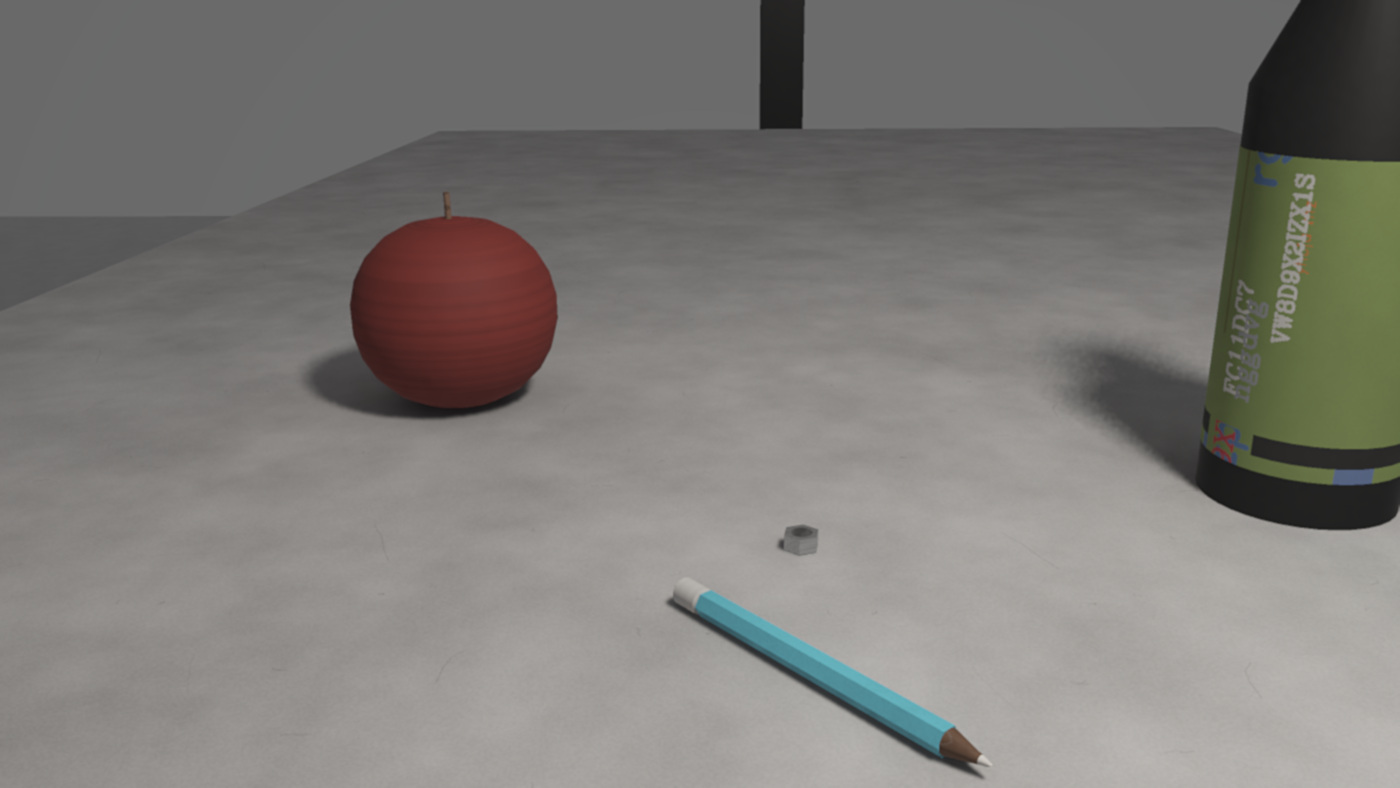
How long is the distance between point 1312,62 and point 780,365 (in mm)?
249

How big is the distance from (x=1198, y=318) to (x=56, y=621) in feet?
1.688

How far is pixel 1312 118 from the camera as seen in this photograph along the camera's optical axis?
12.81 inches

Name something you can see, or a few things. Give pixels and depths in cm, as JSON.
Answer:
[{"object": "pencil", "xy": [829, 674], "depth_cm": 27.1}]

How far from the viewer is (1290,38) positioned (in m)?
0.335

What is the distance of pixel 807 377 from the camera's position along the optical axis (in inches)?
19.80

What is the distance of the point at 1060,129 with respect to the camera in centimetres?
143.5

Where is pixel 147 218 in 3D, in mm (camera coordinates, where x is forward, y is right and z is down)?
(4898, -2312, -734)

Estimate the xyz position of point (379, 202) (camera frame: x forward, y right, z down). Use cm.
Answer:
(95.7, -26.2, -15.7)

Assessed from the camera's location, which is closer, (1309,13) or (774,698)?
(774,698)

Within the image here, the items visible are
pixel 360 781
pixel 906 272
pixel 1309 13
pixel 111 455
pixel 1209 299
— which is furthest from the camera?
pixel 906 272

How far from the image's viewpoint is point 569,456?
418mm

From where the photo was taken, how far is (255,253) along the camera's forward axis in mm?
766

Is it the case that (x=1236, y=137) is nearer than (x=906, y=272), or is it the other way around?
(x=906, y=272)

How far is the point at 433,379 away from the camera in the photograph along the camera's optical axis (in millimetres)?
438

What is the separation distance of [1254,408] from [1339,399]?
0.91 inches

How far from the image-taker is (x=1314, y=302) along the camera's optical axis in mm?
337

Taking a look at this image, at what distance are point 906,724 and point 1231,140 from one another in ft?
4.075
